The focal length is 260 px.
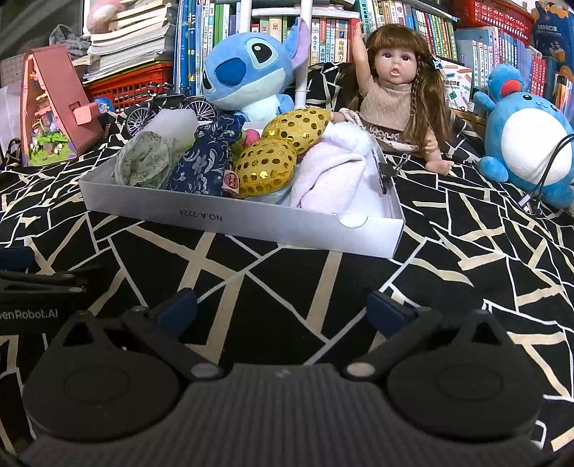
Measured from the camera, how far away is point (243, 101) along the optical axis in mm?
360

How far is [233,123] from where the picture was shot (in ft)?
0.725

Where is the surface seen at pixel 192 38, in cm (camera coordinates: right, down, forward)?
(-17.0, -35.3, 38.5)

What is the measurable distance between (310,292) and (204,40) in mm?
488

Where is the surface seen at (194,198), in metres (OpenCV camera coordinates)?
(-0.065, -0.022, 0.188)

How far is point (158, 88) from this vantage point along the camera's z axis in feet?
1.380

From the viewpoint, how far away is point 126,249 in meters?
0.186

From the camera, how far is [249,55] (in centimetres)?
31.0

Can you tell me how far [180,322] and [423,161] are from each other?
0.408 m

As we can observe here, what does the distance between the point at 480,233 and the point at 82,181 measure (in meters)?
0.407

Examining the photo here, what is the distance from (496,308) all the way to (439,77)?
1.139 feet

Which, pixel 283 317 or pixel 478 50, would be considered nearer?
pixel 283 317

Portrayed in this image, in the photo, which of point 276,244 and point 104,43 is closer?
point 276,244

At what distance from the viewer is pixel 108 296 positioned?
0.148 metres

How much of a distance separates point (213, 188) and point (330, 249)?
0.318ft

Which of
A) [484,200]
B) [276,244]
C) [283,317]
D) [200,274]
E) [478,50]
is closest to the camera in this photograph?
[283,317]

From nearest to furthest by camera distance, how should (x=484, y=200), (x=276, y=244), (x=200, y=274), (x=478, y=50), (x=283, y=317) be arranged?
1. (x=283, y=317)
2. (x=200, y=274)
3. (x=276, y=244)
4. (x=484, y=200)
5. (x=478, y=50)

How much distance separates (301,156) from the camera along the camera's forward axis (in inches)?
9.11

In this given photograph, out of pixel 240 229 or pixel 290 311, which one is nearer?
pixel 290 311

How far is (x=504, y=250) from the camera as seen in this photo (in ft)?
0.648

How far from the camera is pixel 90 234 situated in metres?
0.199

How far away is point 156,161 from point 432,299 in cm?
26.1

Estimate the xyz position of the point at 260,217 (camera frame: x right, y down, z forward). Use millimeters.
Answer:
(-16, -8, 187)
